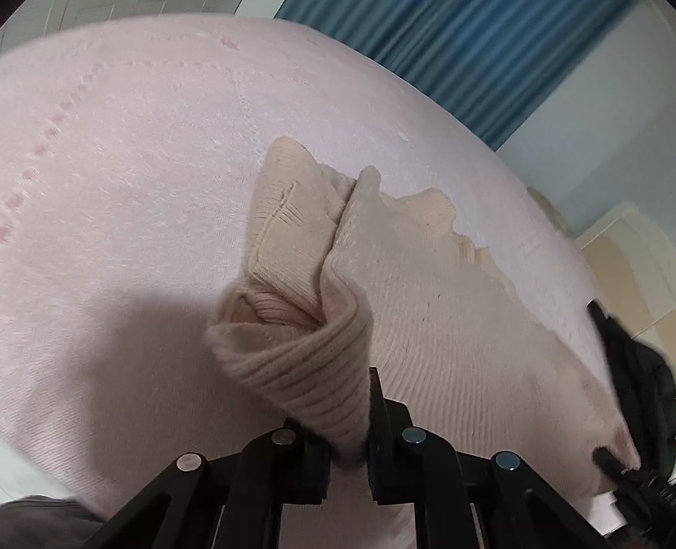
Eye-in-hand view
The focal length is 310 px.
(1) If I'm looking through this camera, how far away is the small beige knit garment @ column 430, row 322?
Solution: Maybe 0.208 m.
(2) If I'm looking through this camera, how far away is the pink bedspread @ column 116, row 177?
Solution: Maybe 0.153 m.
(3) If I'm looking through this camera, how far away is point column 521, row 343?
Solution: Maybe 0.272 m.
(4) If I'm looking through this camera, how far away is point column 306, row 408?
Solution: Maybe 0.077 m.
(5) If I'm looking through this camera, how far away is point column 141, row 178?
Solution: Maybe 0.164 m.
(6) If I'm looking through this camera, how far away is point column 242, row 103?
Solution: Maybe 0.288 m.
